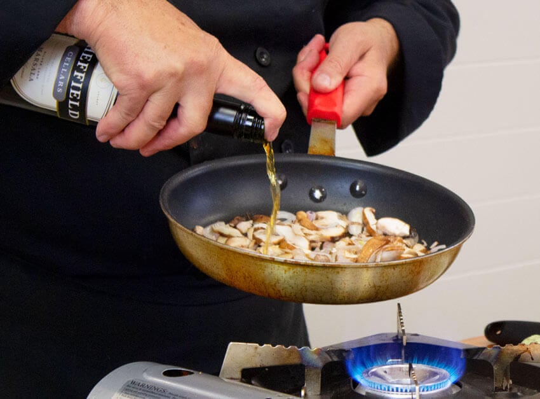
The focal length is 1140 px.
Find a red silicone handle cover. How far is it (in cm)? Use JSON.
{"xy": [325, 100], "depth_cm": 101.7}
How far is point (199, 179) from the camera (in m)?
0.969
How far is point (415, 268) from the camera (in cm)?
82.5
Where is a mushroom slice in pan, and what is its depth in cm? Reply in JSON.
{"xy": [392, 227], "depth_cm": 97.6}
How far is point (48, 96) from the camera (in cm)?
88.6
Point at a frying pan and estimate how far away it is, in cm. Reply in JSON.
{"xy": [312, 195], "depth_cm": 104.0}
